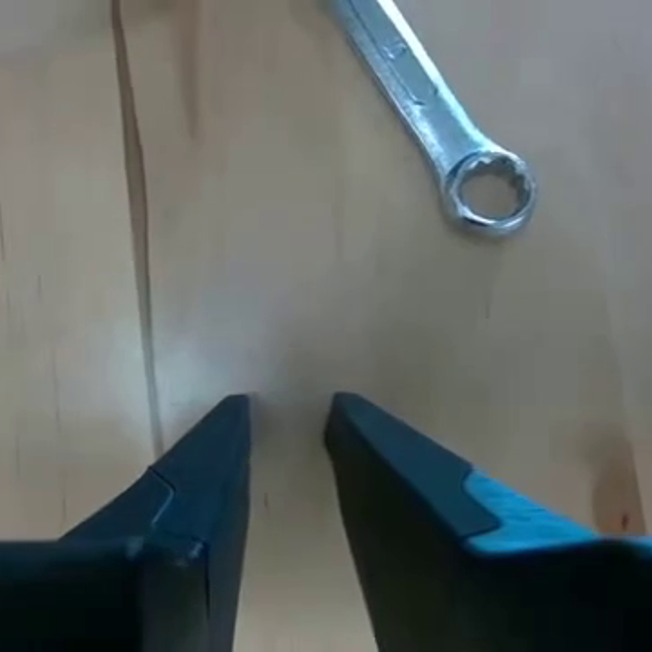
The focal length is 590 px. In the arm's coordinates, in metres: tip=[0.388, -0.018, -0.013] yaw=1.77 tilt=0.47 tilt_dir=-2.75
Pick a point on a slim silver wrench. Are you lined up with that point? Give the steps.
Slim silver wrench: pixel (466, 156)
Going straight down, the gripper lands at: (315, 421)
Error right in the image ≈ 0.029 m
Error up in the image ≈ 0.049 m
Image right, in the arm's axes = (cos(yaw), sin(yaw)) = (cos(1.77), sin(1.77)) = (-0.198, 0.980)
Image up, in the arm's axes = (-sin(yaw), cos(yaw)) = (-0.980, -0.198)
Move = error right · image right + error up · image up = 0.029 · (-0.198, 0.980) + 0.049 · (-0.980, -0.198) = (-0.054, 0.019) m
Goal = tip + move = (0.388, -0.018) + (-0.054, 0.019) = (0.334, 0.001) m
Distance to move = √((-0.054)² + 0.019²) = 0.057 m
Lined up (within 0.02 m)? 0.057 ≥ 0.02, so no
